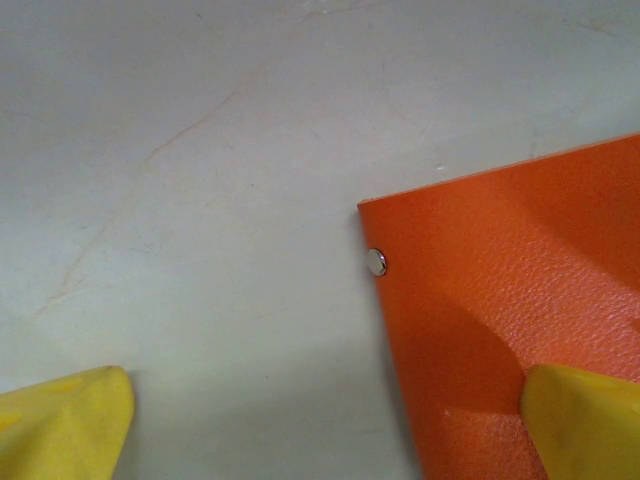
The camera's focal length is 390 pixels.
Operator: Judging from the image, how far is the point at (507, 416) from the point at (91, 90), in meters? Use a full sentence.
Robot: The distance separating the point at (507, 416) and the point at (91, 90) is roughly 0.122 m.
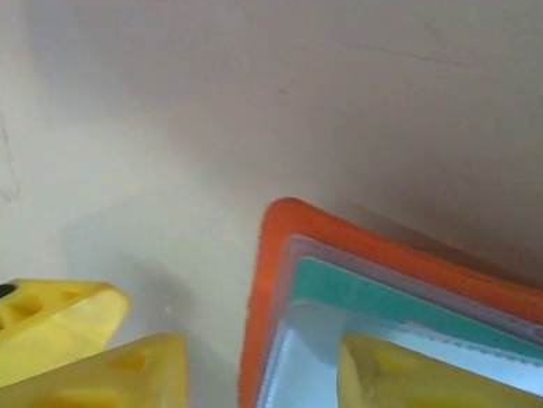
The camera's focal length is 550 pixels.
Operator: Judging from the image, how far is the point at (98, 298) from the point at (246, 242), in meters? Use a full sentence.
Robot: The distance separating the point at (98, 298) and the point at (246, 242) is roughly 0.054 m.
